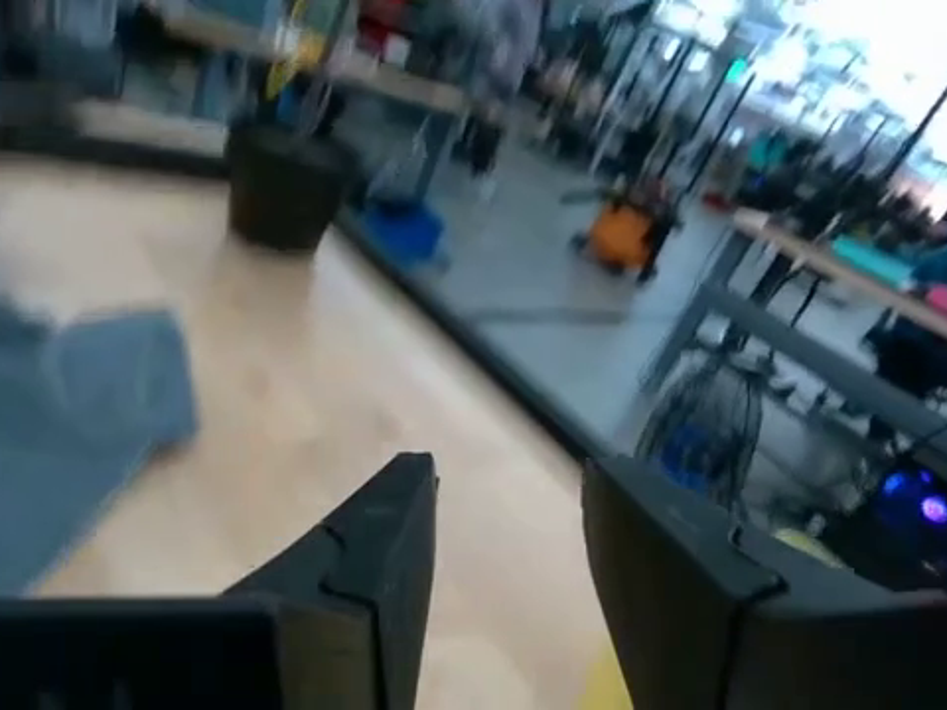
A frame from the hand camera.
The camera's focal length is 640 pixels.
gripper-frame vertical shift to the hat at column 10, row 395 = down: 1.7 inches
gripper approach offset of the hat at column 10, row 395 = 5.0 inches
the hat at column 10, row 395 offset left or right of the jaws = left: 7.0 inches
